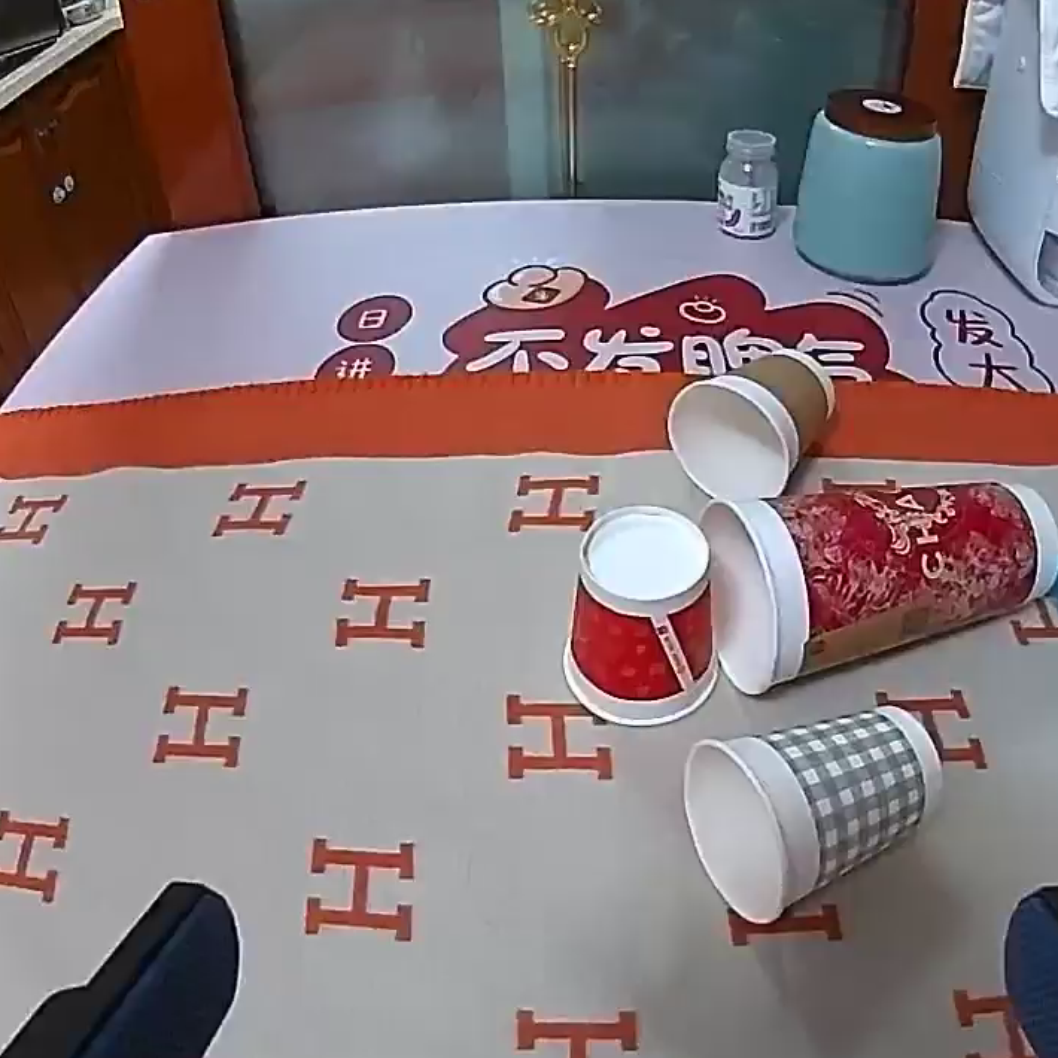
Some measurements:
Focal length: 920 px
Please tell me the depth of the tall red patterned cup @ [893, 578] as seen from the camera. (in cm)

37.8 cm

If you measured from the camera, would the brown cup @ [748, 420] or the orange-and-beige cloth be closer?

the orange-and-beige cloth

Quick check: width of the grey checked cup @ [808, 808] (cm)?

5.9 cm

Of the two, the small red cup @ [642, 614] and the teal canister, which one is farther back?

the teal canister

If you measured the grey checked cup @ [808, 808] with a tape, what would you get along its longest side (cm)?

10.2 cm

What's the camera's distance to the grey checked cup @ [808, 808] (cm)?

31.2 cm

